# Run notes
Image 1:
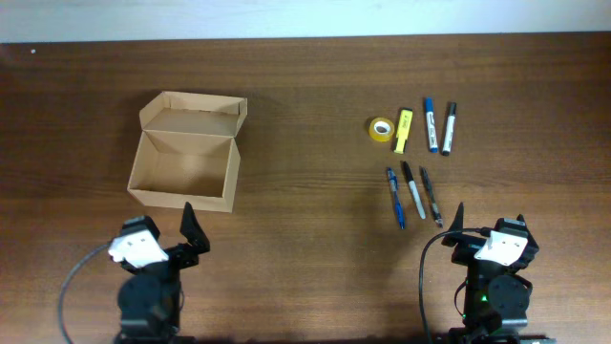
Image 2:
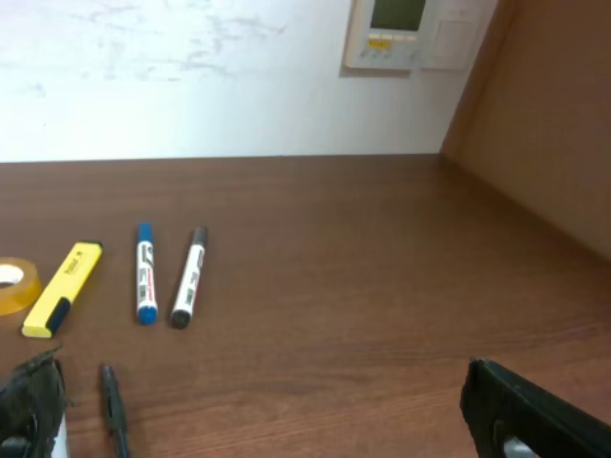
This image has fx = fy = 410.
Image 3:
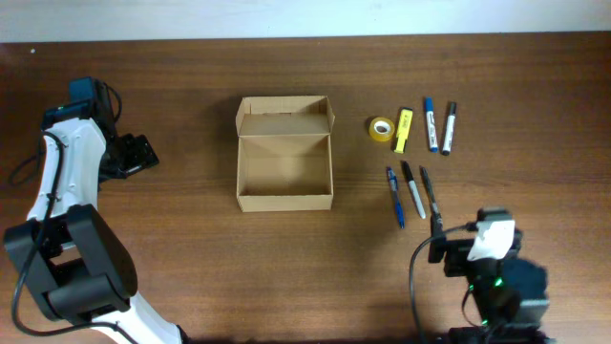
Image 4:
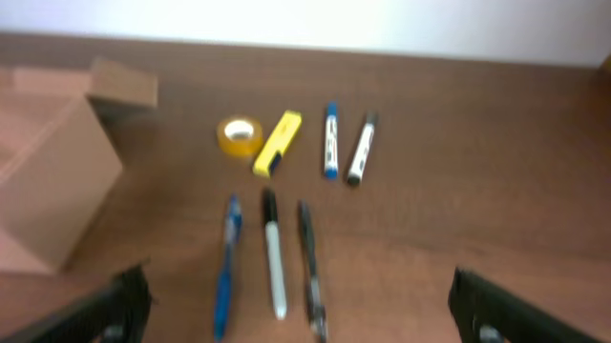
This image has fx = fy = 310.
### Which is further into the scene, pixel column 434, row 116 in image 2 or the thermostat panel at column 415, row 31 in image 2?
pixel column 434, row 116 in image 2

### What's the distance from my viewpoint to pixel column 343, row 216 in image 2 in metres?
0.527

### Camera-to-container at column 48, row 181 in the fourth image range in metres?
0.253

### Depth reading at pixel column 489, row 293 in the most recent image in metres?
0.077

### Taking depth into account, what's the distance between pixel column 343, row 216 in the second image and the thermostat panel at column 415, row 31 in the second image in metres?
0.309

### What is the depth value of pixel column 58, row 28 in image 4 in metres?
0.590

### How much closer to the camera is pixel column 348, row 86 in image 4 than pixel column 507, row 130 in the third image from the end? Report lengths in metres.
0.153

